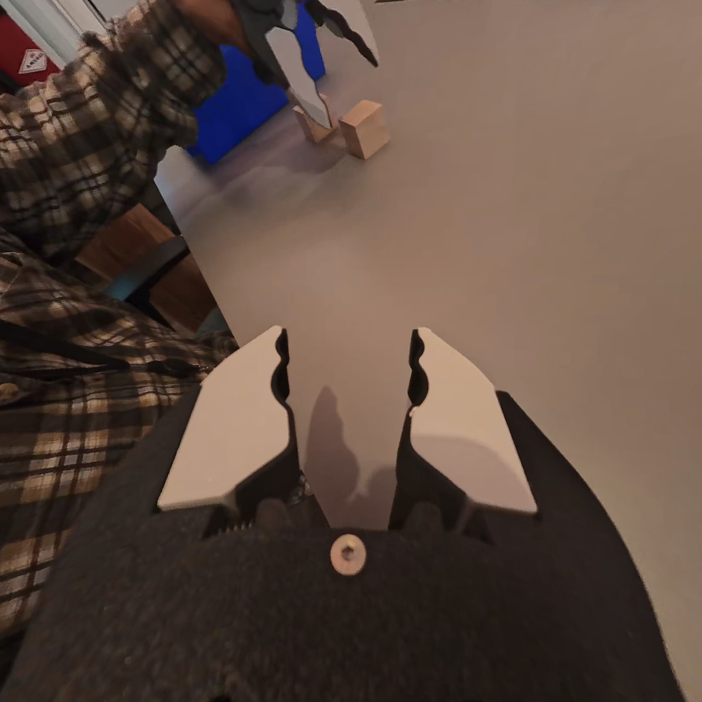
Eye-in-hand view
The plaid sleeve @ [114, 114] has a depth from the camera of 333 millimetres.
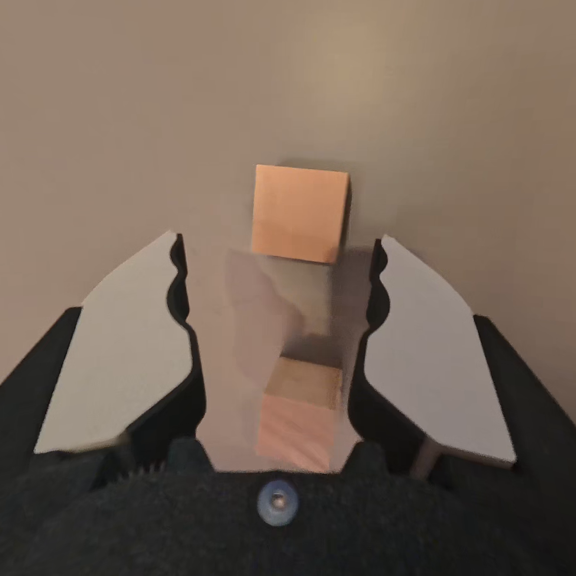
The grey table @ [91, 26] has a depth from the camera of 175 millimetres.
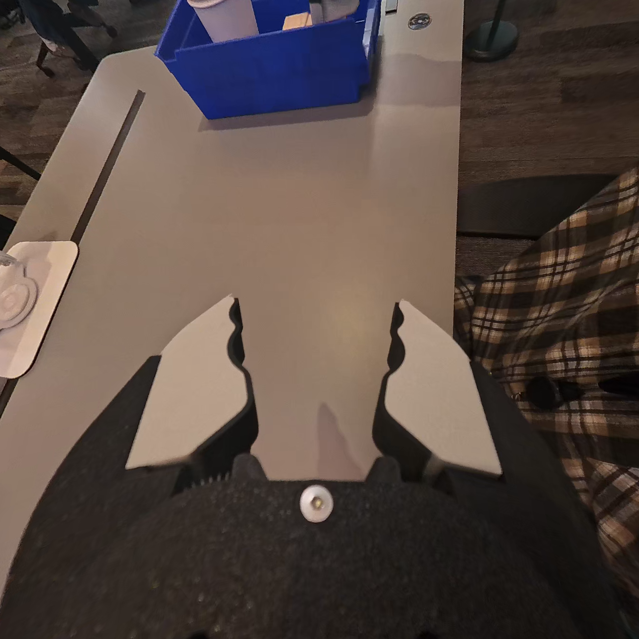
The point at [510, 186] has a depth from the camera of 361 millimetres.
